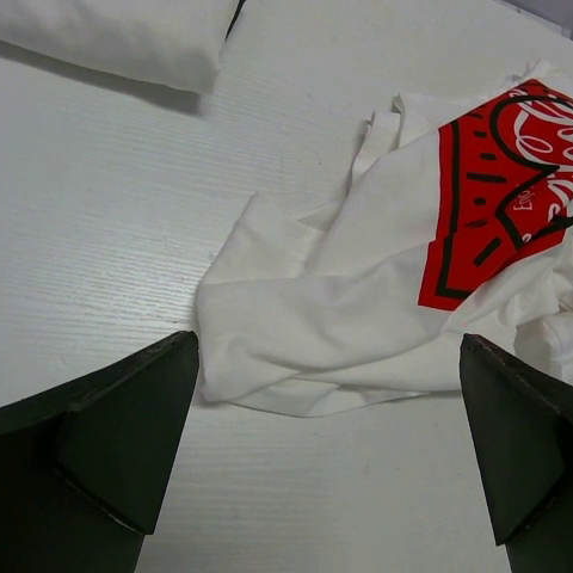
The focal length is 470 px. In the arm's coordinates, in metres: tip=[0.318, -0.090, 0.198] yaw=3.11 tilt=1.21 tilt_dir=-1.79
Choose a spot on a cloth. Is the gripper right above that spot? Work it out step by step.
Cloth: pixel (165, 42)
Going straight down, the gripper lands at: (223, 381)
Gap right in the picture ≈ -0.059 m
Gap up in the picture ≈ 0.208 m
Picture right, in the arm's axes = (cos(yaw), sin(yaw)) = (cos(3.11), sin(3.11)) = (-1.000, 0.032)
Picture up, in the arm's axes = (-sin(yaw), cos(yaw)) = (-0.032, -1.000)
Move = gap right * picture right + gap up * picture up = -0.059 * (-1.000, 0.032) + 0.208 * (-0.032, -1.000) = (0.052, -0.210) m
Goal = tip + move = (0.318, -0.090) + (0.052, -0.210) = (0.370, -0.300) m
Length of the move = sqrt(0.052^2 + (-0.210)^2) = 0.216 m
Lined up (within 0.02 m)? 0.216 >= 0.02, so no
